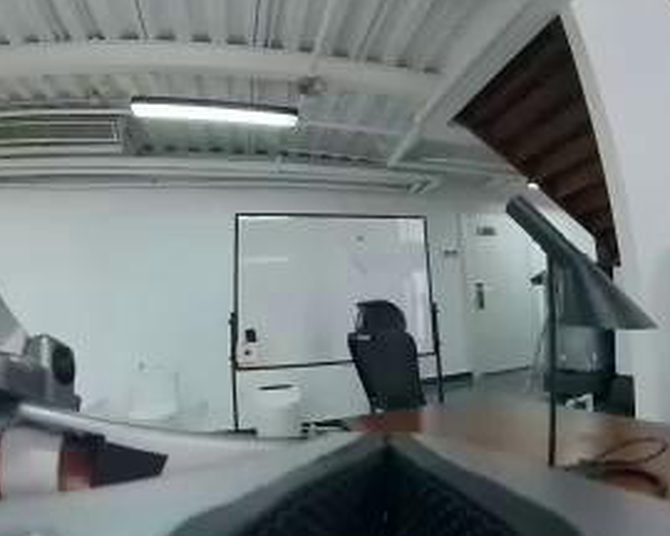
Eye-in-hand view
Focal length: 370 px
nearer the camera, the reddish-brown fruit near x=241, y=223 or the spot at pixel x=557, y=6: not in the image
the lamp near x=586, y=291 depth (from camera) (cm): 51
